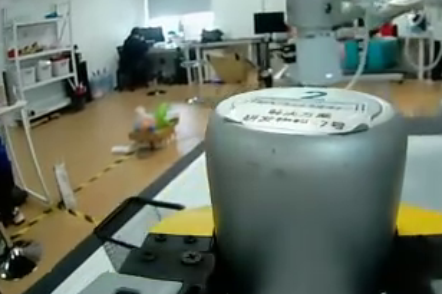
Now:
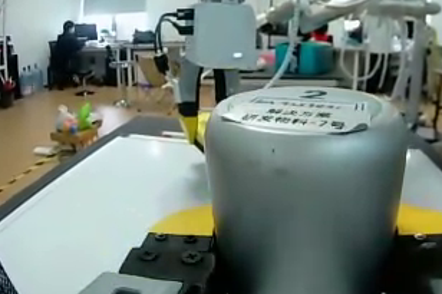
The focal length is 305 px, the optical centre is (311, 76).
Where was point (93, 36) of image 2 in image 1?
[161, 38]
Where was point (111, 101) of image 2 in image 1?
[183, 98]
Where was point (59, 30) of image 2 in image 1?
[126, 36]
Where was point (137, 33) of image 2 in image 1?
[204, 33]
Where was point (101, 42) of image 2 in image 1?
[169, 43]
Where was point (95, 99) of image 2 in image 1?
[167, 98]
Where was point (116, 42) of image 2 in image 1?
[185, 42]
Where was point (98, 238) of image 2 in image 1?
hidden
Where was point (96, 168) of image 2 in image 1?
hidden
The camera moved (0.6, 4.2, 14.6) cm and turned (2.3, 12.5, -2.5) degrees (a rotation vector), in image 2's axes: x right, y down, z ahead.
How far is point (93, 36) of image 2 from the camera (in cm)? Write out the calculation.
Match in image 1: (161, 38)
Lens distortion: too large to triangulate
Estimated depth ≈ 432.8 cm
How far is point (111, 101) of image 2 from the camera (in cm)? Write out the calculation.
Match in image 1: (183, 98)
Lens distortion: too large to triangulate
Estimated depth ≈ 355.8 cm
